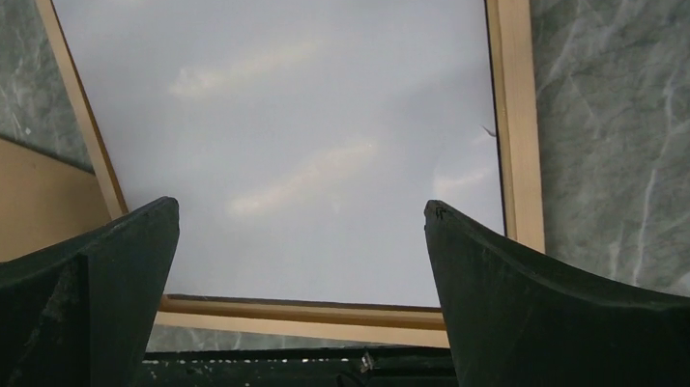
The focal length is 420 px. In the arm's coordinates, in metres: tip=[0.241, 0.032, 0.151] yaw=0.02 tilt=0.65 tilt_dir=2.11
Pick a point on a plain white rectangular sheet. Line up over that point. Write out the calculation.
Plain white rectangular sheet: pixel (278, 43)
Where the gripper would land: (385, 118)
Offset right in the picture: about -0.075 m
Offset up in the picture: about 0.047 m
Picture right, in the arm's axes = (cos(yaw), sin(yaw)) = (cos(0.02), sin(0.02)) = (1.000, 0.020)
Picture up, in the arm's axes = (-sin(yaw), cos(yaw)) = (-0.020, 1.000)
Move = offset right * picture right + offset up * picture up = -0.075 * (1.000, 0.020) + 0.047 * (-0.020, 1.000) = (-0.076, 0.045) m
Goal = tip + move = (0.241, 0.032) + (-0.076, 0.045) = (0.165, 0.077) m
Distance to move = sqrt((-0.076)^2 + 0.045^2) = 0.088 m
Lined up before moving (within 0.02 m)? 0.088 >= 0.02, so no
